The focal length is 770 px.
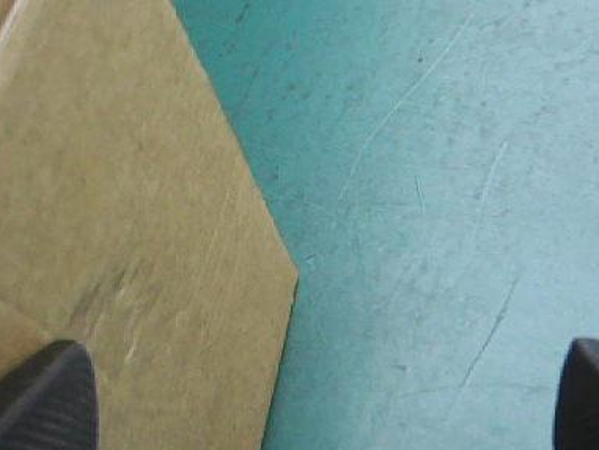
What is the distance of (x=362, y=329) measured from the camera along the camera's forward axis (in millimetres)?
267

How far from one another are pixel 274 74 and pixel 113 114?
19.0 centimetres

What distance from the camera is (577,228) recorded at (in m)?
0.269

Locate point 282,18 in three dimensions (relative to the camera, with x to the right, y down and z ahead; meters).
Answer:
(-0.007, -0.086, 0.320)

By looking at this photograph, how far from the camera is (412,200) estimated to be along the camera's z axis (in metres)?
0.282

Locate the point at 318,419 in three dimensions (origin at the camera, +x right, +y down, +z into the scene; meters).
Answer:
(0.006, 0.064, 0.259)

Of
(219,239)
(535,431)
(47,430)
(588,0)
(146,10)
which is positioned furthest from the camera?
(588,0)

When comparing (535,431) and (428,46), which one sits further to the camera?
(428,46)

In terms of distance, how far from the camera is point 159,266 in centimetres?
15.5

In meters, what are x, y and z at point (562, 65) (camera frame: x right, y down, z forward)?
(0.100, -0.061, 0.292)

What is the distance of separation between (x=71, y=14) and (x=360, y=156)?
0.624 ft

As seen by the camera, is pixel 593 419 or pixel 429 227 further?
pixel 429 227

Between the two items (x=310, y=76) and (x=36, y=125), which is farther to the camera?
(x=310, y=76)

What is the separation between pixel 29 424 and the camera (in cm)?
9.9

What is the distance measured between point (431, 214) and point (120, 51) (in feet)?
0.572

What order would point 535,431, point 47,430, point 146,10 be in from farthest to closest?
point 535,431
point 146,10
point 47,430

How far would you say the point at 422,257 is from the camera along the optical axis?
27.4 centimetres

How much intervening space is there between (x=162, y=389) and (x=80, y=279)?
5.0cm

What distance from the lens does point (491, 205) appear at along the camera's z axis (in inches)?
10.89

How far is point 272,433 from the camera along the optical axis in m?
0.260

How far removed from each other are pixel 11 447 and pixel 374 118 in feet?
0.727

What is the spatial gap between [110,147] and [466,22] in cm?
21.4

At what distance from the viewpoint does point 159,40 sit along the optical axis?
13.6cm
